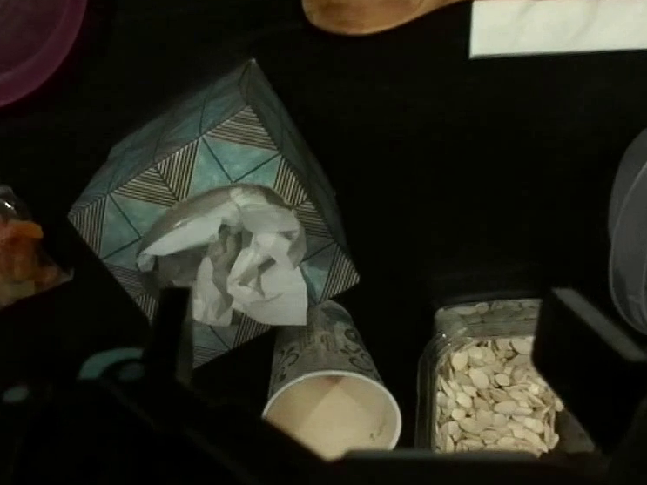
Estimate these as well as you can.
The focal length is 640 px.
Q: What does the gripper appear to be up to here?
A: Possibly reaching for a cup
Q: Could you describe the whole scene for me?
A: A dimly lit black surface holds a blue tissue box with striped geometric shapes and a white tissue sticking out, with a patterned cup tipped toward the camera beside it. A clear container of pale, flat seeds sits to the right, and dark gripper parts reach in from the bottom. Around the edges are part of a pink round object, a wooden utensil, a flat white item, a clear rounded piece of plastic and a clear wrapper with something orange inside.
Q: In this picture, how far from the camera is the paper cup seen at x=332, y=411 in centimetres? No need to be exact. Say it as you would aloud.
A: forty-eight centimetres
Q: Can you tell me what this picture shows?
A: It shows a dark surface seen from above, with a patterned tissue box, a paper cup lying on its side, a clear container of pale seeds and a few other items around the edges.
